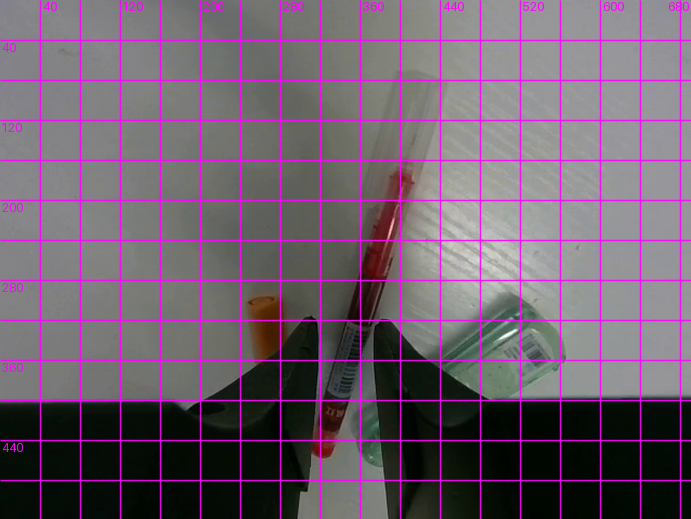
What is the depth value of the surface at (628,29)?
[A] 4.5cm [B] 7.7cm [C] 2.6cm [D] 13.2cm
[D]
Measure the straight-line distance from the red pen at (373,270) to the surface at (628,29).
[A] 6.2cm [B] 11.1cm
[B]
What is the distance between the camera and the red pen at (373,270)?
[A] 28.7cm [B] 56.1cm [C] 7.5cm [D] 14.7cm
[D]
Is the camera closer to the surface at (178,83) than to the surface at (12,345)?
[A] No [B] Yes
[B]
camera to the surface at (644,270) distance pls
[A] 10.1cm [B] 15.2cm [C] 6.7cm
[B]
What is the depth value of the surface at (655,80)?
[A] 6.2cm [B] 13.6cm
[B]
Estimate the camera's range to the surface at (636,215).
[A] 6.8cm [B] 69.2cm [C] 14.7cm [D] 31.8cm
[C]
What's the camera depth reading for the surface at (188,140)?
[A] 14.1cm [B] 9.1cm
[A]
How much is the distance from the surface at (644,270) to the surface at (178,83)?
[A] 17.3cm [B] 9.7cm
[A]
